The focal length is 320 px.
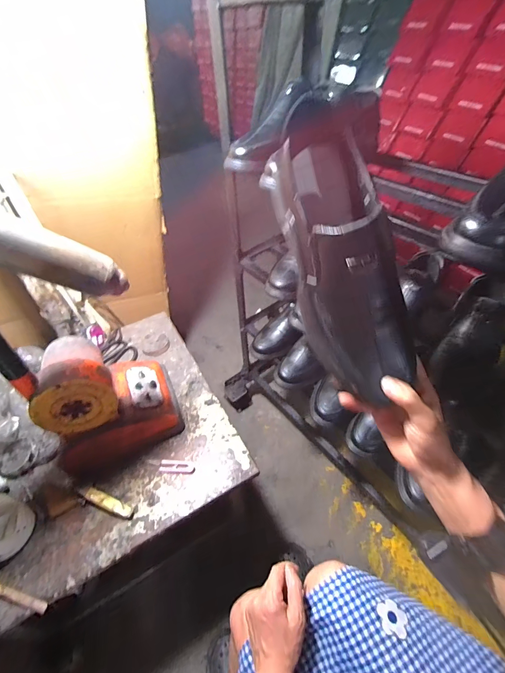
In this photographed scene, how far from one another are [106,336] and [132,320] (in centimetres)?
16.4

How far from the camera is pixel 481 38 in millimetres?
1227

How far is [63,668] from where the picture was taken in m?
0.643

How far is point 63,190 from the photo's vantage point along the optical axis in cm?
69.4

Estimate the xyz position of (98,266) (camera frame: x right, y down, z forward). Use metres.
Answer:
(-0.214, -0.098, 0.438)

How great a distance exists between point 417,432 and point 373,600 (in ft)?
0.857

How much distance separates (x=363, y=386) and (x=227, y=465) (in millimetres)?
396

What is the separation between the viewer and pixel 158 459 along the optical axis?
0.642m

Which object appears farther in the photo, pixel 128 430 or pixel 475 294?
pixel 128 430

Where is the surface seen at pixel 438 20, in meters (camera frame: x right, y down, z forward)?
(0.768, -1.305, 1.302)

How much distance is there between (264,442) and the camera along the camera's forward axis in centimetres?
105.8

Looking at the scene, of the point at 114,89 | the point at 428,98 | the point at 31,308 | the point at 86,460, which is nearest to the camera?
the point at 86,460

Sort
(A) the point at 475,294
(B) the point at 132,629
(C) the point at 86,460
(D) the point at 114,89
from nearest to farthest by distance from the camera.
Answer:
1. (A) the point at 475,294
2. (C) the point at 86,460
3. (D) the point at 114,89
4. (B) the point at 132,629

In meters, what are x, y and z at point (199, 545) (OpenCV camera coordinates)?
(-0.137, 0.543, 0.818)

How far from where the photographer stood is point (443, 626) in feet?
1.342

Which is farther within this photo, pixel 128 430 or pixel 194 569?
pixel 194 569

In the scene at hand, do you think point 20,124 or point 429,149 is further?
point 429,149

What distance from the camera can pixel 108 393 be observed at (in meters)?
0.557

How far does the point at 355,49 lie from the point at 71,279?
2122mm

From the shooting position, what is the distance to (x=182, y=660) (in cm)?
71.7

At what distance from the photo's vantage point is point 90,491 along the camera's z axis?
0.592 m

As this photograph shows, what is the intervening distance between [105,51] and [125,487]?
84.5 cm

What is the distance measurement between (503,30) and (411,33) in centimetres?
36.9
